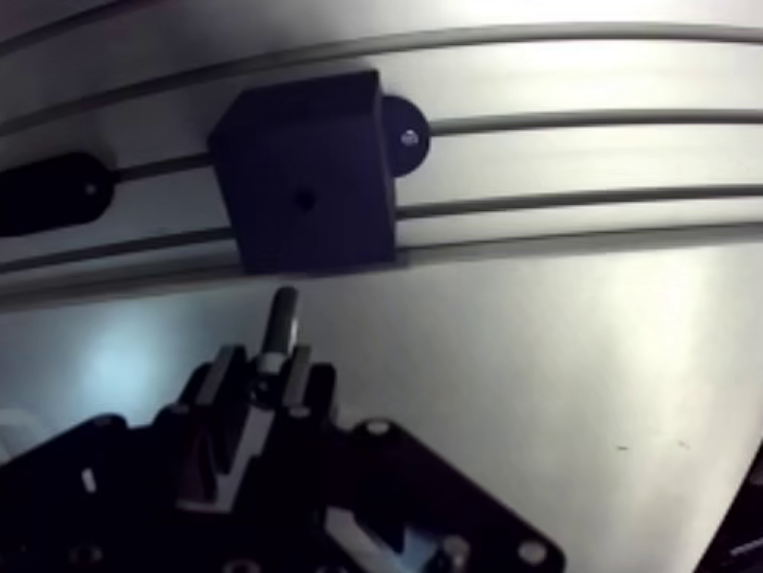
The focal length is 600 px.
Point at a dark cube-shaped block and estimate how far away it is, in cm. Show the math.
Pixel: (296, 138)
Opposite edges: (223, 191), (387, 165)
Span in pixels = √((387 - 223)² + (191 - 165)²) = 166 px
Physical span ≈ 7.5 cm
Depth = focal length · physical span / span in pixels = 600 · 7.5 / 166 = 27.1 cm
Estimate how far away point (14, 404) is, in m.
0.457
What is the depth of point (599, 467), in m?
0.467
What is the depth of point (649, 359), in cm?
39.3
